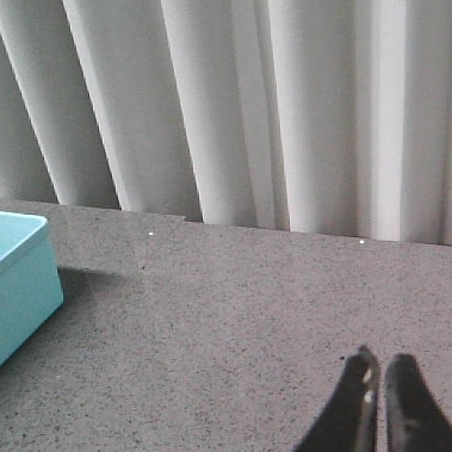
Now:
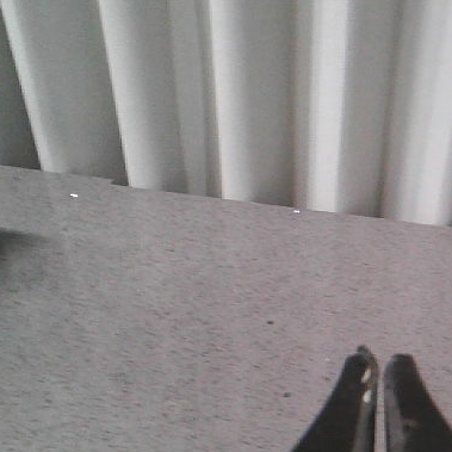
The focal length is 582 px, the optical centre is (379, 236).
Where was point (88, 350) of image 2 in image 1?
[171, 389]
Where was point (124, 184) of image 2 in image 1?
[198, 220]
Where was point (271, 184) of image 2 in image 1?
[336, 214]
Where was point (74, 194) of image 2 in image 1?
[151, 233]
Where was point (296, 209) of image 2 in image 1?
[361, 239]
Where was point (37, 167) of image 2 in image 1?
[117, 207]
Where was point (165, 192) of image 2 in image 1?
[235, 227]
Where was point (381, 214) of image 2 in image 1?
[446, 241]
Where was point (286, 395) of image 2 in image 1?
hidden
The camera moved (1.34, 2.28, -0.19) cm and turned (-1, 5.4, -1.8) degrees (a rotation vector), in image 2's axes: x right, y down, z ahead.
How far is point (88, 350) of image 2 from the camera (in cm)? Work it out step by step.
Same point in image 1: (171, 389)
Lens distortion: small
Corrected for the turn = (171, 389) rotated by (1, -5.4, 1.8) degrees = (103, 376)
Disparity in y = 376 - 350 = 26 px
Pixels from centre = 376 - 236 = 140 px
Depth = (focal length × move down - pixels from centre × move ahead) / disparity = (582 × 2.28 - 140 × (-0.19)) / 26 = (1326.96 - (-26.6)) / 26 = 1353.56 / 26 = 52.1 cm
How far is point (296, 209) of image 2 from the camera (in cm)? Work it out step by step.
Same point in image 1: (361, 239)
Lens distortion: small
Corrected for the turn = (361, 239) rotated by (1, -5.4, 1.8) degrees = (306, 227)
Disparity in y = 227 - 209 = 18 px
Pixels from centre = 227 - 236 = -9 px
Depth = (focal length × move down - pixels from centre × move ahead) / disparity = (582 × 2.28 - (-9) × (-0.19)) / 18 = (1326.96 - 1.71) / 18 = 1325.25 / 18 = 73.6 cm
